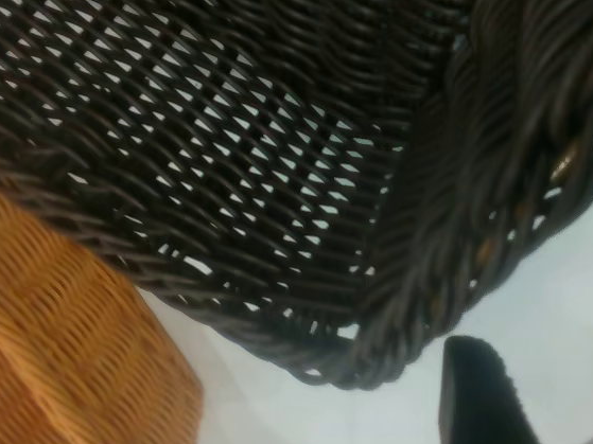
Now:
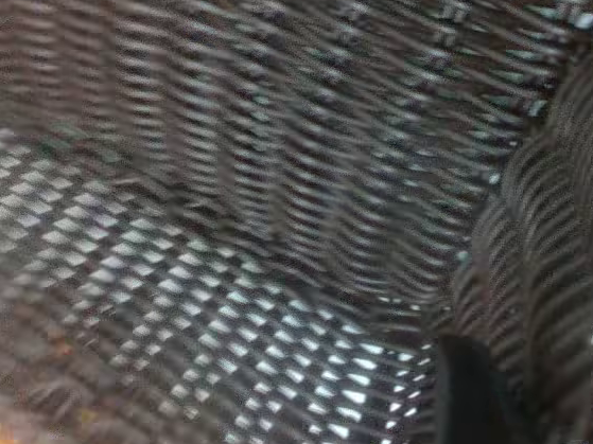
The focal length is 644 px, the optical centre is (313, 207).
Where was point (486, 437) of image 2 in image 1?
on the gripper
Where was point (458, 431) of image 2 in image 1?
on the gripper
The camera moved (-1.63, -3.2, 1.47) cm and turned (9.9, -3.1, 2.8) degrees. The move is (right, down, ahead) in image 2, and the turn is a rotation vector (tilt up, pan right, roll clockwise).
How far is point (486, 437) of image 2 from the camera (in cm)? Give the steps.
Match in image 1: it moves with the camera, so can't triangulate
Estimated depth ≈ 9.0 cm
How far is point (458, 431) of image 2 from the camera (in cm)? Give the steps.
Match in image 1: it moves with the camera, so can't triangulate
Estimated depth ≈ 9.2 cm
